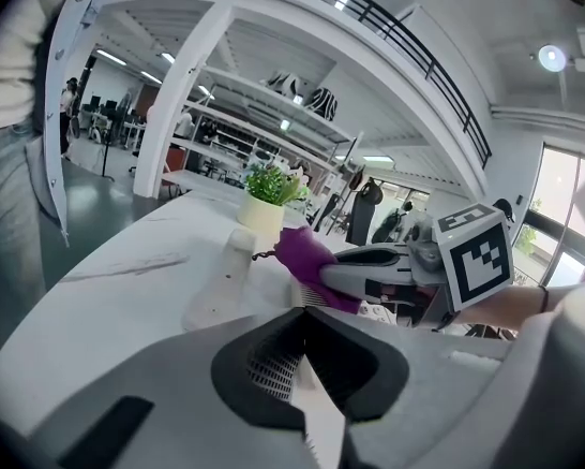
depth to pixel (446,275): 0.10 m
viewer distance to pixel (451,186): 2.70 m
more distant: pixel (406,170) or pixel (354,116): pixel (406,170)
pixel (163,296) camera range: 0.16 m
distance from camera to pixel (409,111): 1.41 m
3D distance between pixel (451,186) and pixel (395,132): 1.95 m
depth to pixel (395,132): 2.44 m
